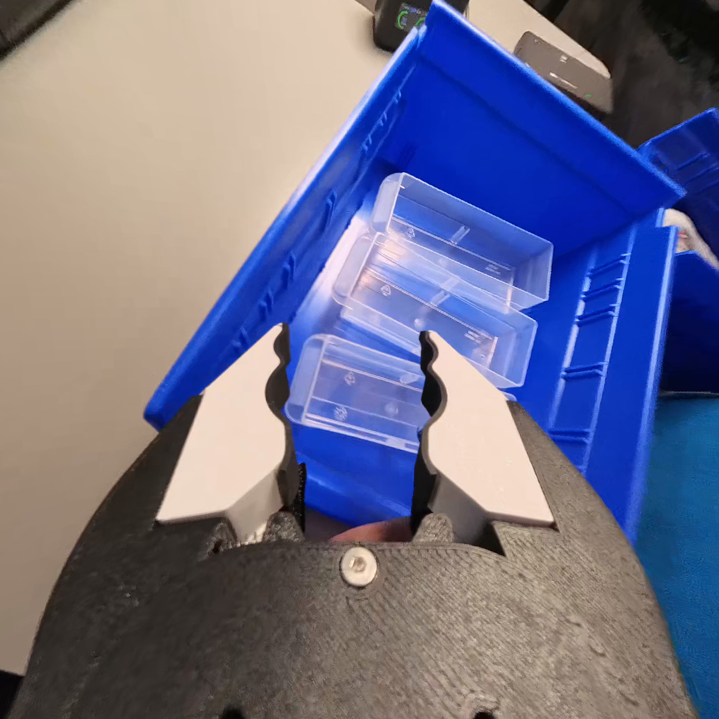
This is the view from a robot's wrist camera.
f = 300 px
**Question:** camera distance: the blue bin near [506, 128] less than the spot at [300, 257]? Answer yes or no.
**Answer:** No.

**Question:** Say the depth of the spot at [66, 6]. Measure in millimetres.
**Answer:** From where the picture was taken, the spot at [66, 6] is about 225 mm away.

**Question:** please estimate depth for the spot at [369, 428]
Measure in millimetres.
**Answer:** From the viewpoint of this photo, the spot at [369, 428] is 215 mm away.

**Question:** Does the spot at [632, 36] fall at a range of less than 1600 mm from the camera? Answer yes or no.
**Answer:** No.

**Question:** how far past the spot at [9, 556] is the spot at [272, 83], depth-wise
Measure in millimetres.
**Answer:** Subtracting the depth of the spot at [9, 556] from that of the spot at [272, 83] gives 102 mm.

